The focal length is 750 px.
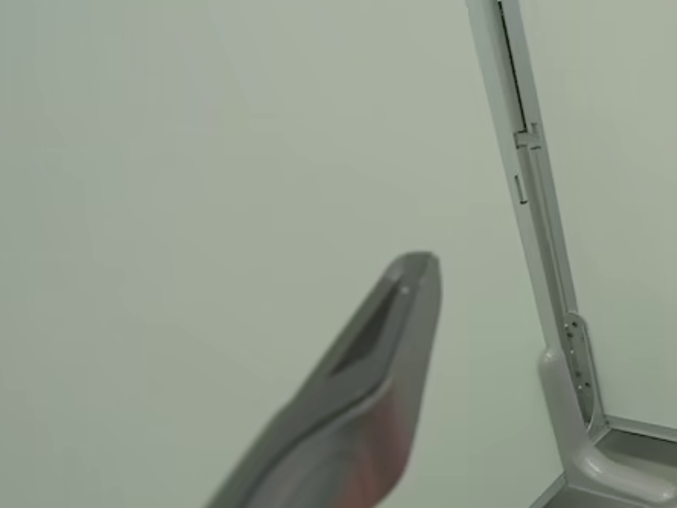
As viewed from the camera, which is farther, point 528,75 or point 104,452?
point 528,75

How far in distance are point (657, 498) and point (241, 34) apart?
643mm

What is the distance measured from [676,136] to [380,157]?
1.075 feet

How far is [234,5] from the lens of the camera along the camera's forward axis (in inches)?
24.29

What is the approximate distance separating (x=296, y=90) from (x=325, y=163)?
6.5 centimetres

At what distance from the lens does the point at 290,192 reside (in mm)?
654

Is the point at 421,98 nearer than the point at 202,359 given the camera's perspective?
No

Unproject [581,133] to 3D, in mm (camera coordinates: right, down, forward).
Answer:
(281, -144, 849)

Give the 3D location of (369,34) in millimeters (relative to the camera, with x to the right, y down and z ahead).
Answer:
(28, -199, 693)

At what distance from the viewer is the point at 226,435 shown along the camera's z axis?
2.069 feet

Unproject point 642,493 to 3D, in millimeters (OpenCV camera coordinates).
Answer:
(341, 280, 808)

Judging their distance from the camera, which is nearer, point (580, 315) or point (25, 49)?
point (25, 49)

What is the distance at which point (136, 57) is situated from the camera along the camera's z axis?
1.891 ft

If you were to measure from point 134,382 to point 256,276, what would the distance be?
0.117 metres

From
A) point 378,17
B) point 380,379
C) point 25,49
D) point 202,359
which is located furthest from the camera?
point 378,17

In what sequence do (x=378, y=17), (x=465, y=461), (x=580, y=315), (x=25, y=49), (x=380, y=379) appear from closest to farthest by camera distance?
(x=380, y=379), (x=25, y=49), (x=378, y=17), (x=465, y=461), (x=580, y=315)

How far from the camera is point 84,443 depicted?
0.571 meters

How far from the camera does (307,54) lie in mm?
656

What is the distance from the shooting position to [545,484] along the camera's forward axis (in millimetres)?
880

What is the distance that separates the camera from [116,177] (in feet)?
1.883

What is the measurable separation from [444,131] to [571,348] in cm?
38.5

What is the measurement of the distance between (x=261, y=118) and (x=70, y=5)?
0.150 meters

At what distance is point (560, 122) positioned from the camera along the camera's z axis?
86.8 cm
